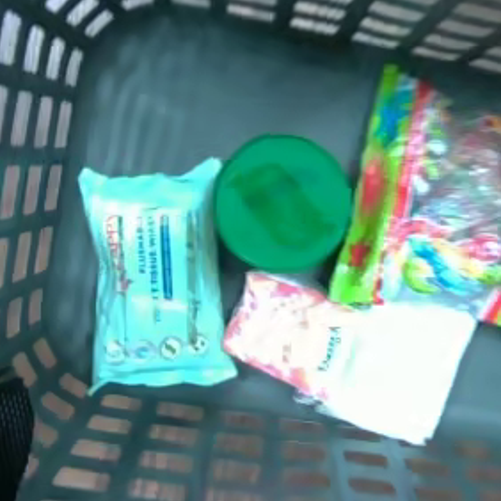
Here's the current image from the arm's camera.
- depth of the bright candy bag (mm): 332
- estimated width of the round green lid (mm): 65
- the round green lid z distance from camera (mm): 278
